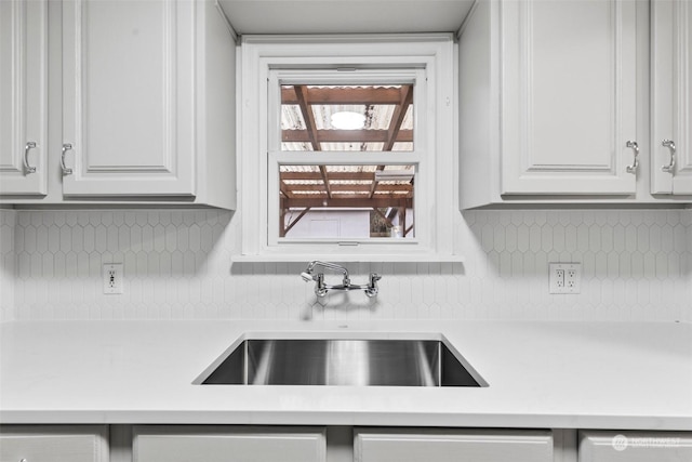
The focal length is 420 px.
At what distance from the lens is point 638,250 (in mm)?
1564

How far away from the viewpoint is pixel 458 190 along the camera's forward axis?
63.0 inches

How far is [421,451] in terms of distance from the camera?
817mm

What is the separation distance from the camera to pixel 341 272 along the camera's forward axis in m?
1.56

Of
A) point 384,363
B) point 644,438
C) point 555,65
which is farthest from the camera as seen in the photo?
point 384,363

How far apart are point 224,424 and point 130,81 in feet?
3.30

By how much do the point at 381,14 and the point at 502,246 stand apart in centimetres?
94

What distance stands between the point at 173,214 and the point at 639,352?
159cm

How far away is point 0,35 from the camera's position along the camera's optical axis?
48.9 inches

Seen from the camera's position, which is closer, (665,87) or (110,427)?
(110,427)

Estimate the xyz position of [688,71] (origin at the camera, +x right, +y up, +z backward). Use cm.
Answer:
(100, 47, -122)

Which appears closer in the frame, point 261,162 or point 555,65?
point 555,65

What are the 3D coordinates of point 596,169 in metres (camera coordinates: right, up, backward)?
(0.74, 0.18, -1.23)

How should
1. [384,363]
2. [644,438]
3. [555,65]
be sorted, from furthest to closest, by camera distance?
[384,363] → [555,65] → [644,438]

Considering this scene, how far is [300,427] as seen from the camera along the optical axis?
83 centimetres

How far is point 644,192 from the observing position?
1257 millimetres

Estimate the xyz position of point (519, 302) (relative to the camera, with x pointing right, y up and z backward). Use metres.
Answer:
(0.66, -0.27, -1.58)

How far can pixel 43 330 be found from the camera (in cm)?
144

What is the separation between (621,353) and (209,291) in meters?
1.37

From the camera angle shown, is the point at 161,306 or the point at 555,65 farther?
the point at 161,306

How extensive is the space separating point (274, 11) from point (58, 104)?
733 millimetres

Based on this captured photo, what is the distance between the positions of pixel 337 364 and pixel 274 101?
1.03m

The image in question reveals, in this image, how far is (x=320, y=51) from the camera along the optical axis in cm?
159
